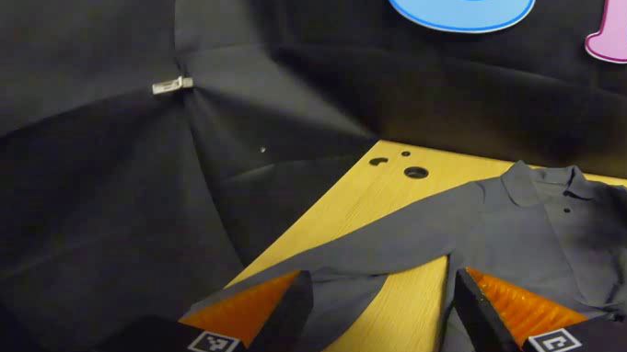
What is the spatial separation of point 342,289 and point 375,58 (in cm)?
50.7

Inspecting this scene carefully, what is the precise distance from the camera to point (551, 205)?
42.7cm

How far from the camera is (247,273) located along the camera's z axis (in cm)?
40.8

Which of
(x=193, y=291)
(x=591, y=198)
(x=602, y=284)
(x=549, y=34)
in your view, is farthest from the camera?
(x=193, y=291)

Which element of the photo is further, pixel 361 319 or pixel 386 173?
pixel 386 173

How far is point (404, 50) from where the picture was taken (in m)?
0.520

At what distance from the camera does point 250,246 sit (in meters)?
0.838

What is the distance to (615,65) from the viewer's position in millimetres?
280

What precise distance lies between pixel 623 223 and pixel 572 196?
0.143 metres

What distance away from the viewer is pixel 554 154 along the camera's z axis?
1.658ft

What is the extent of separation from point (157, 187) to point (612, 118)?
40.91 inches

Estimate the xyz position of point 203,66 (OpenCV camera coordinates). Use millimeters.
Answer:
(-285, -288, 644)

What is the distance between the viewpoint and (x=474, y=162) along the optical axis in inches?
24.74

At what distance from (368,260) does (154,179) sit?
541 millimetres

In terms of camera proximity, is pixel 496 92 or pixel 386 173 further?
pixel 386 173

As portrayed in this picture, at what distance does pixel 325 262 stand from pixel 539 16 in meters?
0.579

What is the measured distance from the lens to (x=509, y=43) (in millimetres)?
390

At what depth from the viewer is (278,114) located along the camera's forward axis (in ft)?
2.415

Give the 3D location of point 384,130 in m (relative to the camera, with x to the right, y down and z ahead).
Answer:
(0.183, -0.135, 0.739)

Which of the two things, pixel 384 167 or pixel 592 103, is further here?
pixel 384 167

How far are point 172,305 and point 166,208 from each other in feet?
1.087

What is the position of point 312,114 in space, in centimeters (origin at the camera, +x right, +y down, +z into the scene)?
(-0.5, -17.9, 74.5)

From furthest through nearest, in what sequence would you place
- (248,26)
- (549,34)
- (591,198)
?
(248,26) → (591,198) → (549,34)
